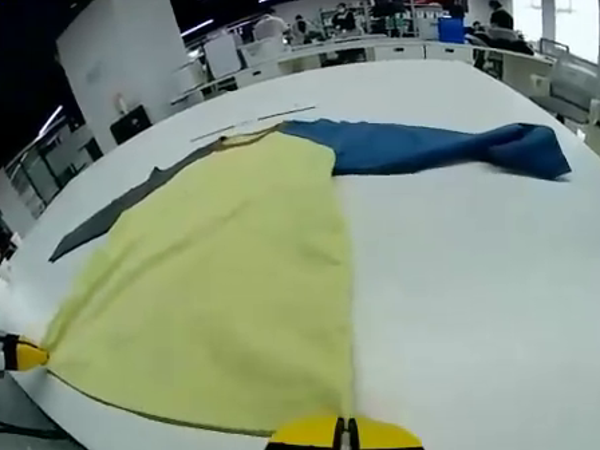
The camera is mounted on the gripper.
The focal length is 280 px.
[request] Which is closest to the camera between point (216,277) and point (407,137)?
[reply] Point (216,277).
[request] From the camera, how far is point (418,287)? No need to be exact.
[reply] About 157 millimeters.
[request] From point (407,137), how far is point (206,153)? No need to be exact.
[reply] About 320 millimeters.
